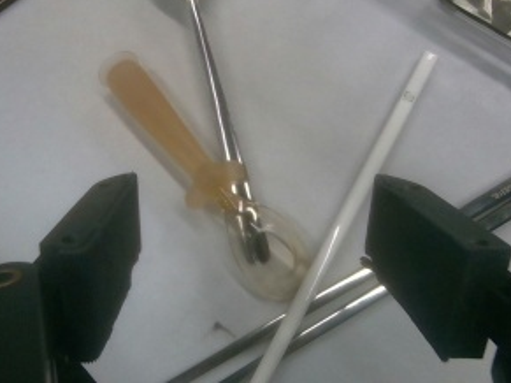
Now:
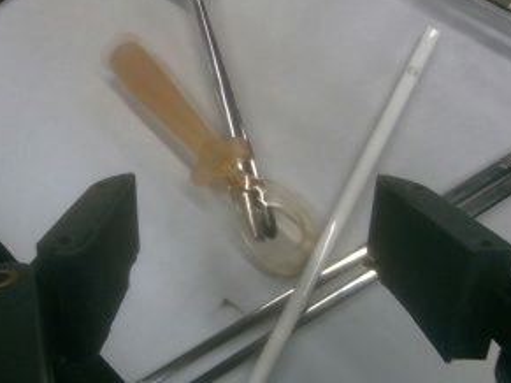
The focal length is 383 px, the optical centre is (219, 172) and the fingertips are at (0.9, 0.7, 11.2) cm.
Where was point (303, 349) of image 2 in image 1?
[294, 373]
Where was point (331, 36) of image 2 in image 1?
[329, 57]
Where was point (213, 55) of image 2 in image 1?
[210, 75]
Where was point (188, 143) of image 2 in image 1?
[183, 164]
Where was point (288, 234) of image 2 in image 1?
[281, 259]
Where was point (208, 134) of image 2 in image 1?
[203, 156]
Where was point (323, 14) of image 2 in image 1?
[322, 34]
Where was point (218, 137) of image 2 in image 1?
[213, 160]
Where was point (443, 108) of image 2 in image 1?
[438, 134]
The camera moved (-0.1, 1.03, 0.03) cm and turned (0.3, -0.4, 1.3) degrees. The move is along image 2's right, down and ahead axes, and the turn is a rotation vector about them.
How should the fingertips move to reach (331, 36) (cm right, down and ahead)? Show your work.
Match in image 1: (329, 57)
Lens distortion: small
With the camera's turn undone = (329, 57) rotated by (-0.3, 0.4, -1.3) degrees = (329, 56)
Shift in y = 56 − 36 = 20 px
Pixels from centre = 56 − 172 = -116 px
Depth = (focal length × move down − pixels from centre × move ahead) ÷ shift = (383 × 1.03 − (-116) × 0.03) ÷ 20 = (394.49 − (-3.48)) ÷ 20 = 397.97 ÷ 20 = 19.9 cm
Right of the camera = (x − centre x) × depth ÷ focal length = (331 − 219) × 19.9 ÷ 383 = 5.8 cm
Down from the camera = (y − centre y) × depth ÷ focal length = (36 − 172) × 19.9 ÷ 383 = -7.1 cm
Offset = (right, down, depth) − fingertips = (5.8, -7.1, 19.9) − (0.9, 0.7, 11.2) = (4.9, -7.8, 8.7) cm
Between the fingers? no
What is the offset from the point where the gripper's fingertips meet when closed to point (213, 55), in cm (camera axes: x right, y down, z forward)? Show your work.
Match in image 1: (210, 75)
Lens distortion: small
With the camera's turn undone = (210, 75) rotated by (-0.3, 0.4, -1.3) degrees = (211, 77)
Shift in y = 77 − 55 = 22 px
Pixels from centre = 77 − 172 = -95 px
Depth = (focal length × move down − pixels from centre × move ahead) ÷ shift = (383 × 1.03 − (-95) × 0.03) ÷ 22 = (394.49 − (-2.85)) ÷ 22 = 397.34 ÷ 22 = 18.1 cm
Right of the camera = (x − centre x) × depth ÷ focal length = (213 − 219) × 18.1 ÷ 383 = -0.3 cm
Down from the camera = (y − centre y) × depth ÷ focal length = (55 − 172) × 18.1 ÷ 383 = -5.5 cm
Offset = (right, down, depth) − fingertips = (-0.3, -5.5, 18.1) − (0.9, 0.7, 11.2) = (-1.2, -6.2, 6.9) cm
Between the fingers? no
